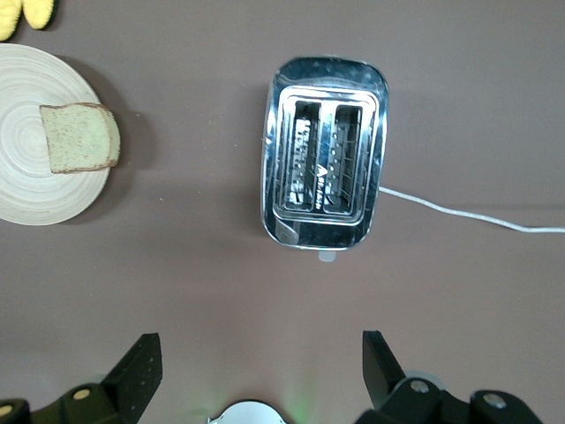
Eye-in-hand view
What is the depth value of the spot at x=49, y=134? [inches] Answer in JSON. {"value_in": 22.9}
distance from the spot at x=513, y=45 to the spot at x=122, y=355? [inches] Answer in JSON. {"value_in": 36.9}
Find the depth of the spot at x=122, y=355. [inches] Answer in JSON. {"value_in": 27.7}
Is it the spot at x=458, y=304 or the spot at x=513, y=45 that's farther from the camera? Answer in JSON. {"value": "spot at x=458, y=304"}
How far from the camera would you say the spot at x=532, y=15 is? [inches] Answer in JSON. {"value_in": 22.2}
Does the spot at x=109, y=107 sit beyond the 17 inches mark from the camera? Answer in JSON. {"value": true}
